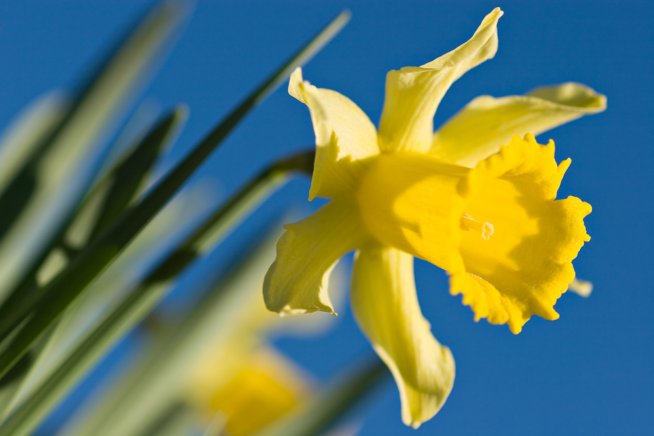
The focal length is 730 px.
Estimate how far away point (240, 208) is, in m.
0.111
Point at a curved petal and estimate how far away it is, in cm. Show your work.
Position in the image: (401, 331)
Edges: (367, 246), (433, 414)
Span in the image = √((433 - 367)² + (414 - 246)²) = 180 px
True span ≈ 3.2 cm
Distance = focal length · true span / span in the image = 730 · 3.2 / 180 = 13.0 cm
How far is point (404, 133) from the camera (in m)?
0.126
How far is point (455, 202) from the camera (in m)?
0.115
